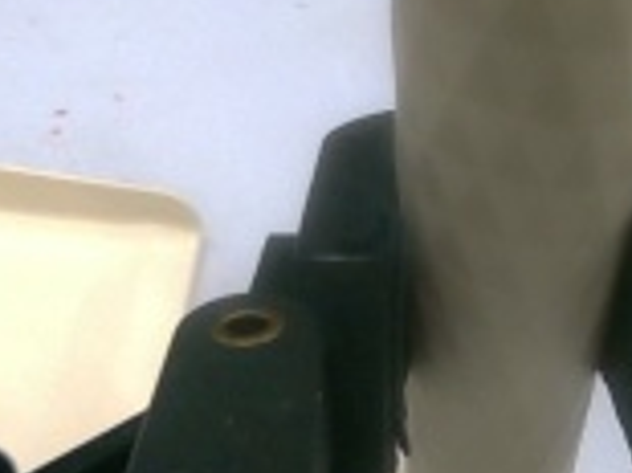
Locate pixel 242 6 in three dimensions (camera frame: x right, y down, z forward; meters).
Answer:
(-0.034, -0.112, 0.429)

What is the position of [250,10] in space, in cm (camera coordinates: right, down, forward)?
(-3.0, -10.9, 42.6)

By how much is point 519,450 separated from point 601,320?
19mm

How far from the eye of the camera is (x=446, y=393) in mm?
96

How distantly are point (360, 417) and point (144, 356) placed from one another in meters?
0.186

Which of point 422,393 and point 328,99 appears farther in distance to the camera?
point 328,99

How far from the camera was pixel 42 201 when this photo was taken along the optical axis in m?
0.292

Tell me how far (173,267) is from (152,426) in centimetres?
22.8

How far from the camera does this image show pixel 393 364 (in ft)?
0.277

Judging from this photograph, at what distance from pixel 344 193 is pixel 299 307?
0.056ft

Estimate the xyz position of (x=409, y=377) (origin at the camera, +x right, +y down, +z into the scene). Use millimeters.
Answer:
(11, 16, 102)

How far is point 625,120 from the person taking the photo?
0.073 m

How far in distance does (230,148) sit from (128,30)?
94 mm

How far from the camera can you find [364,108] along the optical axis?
1.235 feet

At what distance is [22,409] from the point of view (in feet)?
0.799

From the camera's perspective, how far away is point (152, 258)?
0.290 meters

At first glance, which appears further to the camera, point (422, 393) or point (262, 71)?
point (262, 71)

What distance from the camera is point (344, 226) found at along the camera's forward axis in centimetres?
8.3

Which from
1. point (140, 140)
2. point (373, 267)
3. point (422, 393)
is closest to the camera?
point (373, 267)

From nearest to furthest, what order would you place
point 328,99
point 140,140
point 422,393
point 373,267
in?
point 373,267 < point 422,393 < point 140,140 < point 328,99

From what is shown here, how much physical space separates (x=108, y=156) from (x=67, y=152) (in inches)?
0.56

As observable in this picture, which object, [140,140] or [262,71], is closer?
[140,140]

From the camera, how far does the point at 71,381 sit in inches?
9.92
